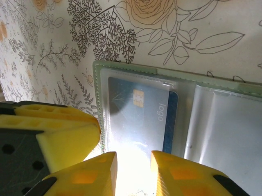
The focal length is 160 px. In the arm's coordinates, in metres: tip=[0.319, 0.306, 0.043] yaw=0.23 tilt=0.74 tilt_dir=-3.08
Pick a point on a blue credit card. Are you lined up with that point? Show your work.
Blue credit card: at (137, 112)
Where the gripper would land if lowered vertically: (157, 140)
Error right in the image ≈ -0.018 m
Error up in the image ≈ 0.016 m
Image right, in the arm's axes = (cos(yaw), sin(yaw)) = (cos(0.23), sin(0.23)) = (0.974, 0.228)
Image up, in the arm's axes = (-sin(yaw), cos(yaw)) = (-0.228, 0.974)
Move = error right · image right + error up · image up = -0.018 · (0.974, 0.228) + 0.016 · (-0.228, 0.974) = (-0.021, 0.011) m
New position = tip + move = (0.319, 0.306) + (-0.021, 0.011) = (0.298, 0.317) m
Distance to move = √((-0.021)² + 0.011²) = 0.024 m
Lined up (within 0.02 m)? 0.024 ≥ 0.02, so no
